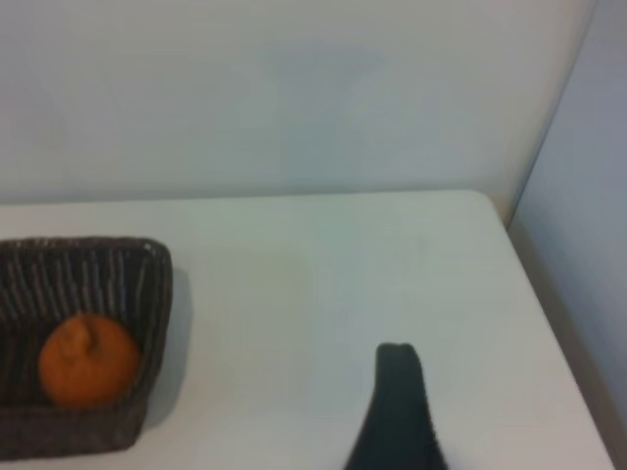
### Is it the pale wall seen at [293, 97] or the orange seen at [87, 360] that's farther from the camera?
the pale wall

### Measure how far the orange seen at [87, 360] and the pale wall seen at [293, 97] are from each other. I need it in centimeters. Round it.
36 cm

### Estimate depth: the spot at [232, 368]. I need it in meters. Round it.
0.50 m

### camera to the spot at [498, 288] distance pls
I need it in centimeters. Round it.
58 cm

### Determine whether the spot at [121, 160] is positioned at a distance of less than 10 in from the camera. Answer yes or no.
no

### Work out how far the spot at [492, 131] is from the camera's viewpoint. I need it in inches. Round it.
26 in

